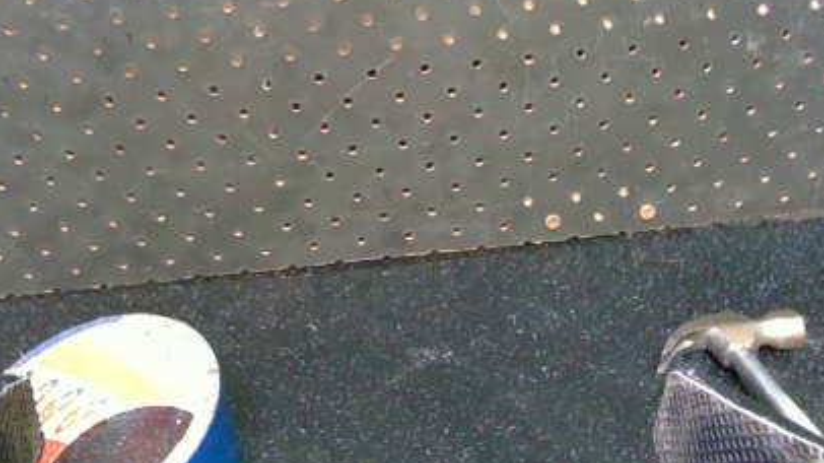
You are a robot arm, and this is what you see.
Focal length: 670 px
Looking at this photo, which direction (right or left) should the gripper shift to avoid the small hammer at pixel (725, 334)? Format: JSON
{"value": "left"}

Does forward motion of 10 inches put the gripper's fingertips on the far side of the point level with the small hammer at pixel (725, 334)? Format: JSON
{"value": true}

